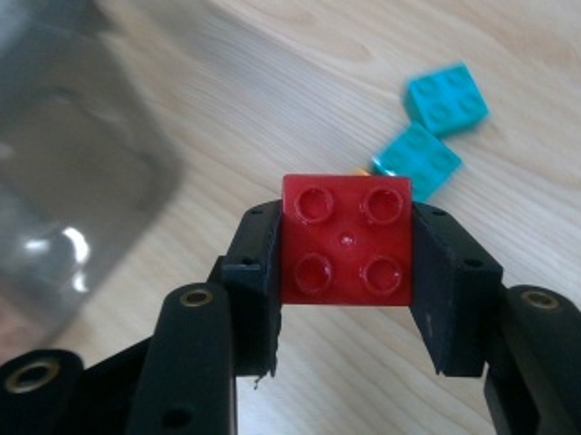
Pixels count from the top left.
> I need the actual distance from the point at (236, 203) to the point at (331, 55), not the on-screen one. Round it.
Roughly 10 cm
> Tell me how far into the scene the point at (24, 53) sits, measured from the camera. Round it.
Roughly 25 cm
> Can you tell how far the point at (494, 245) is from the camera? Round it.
Roughly 19 cm
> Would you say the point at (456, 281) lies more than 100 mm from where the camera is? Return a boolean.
False
